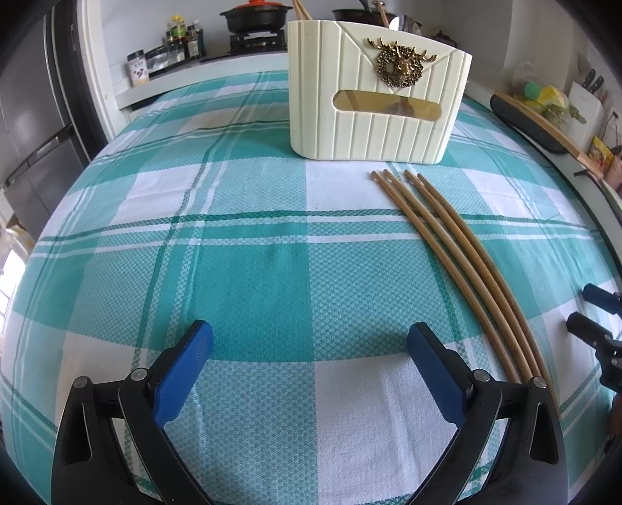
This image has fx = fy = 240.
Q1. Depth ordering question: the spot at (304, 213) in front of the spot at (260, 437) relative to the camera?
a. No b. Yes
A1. a

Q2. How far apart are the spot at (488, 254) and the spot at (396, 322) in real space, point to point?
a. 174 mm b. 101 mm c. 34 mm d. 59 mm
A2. b

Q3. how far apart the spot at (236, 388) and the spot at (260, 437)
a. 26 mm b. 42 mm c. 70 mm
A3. a

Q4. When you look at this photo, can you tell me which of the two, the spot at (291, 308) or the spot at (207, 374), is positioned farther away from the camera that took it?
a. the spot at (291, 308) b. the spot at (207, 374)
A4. a

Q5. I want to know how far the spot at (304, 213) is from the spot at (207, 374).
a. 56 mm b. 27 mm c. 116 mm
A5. c

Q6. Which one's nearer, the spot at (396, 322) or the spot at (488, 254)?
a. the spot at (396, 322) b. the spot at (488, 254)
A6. a

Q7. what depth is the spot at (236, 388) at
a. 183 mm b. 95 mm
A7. b

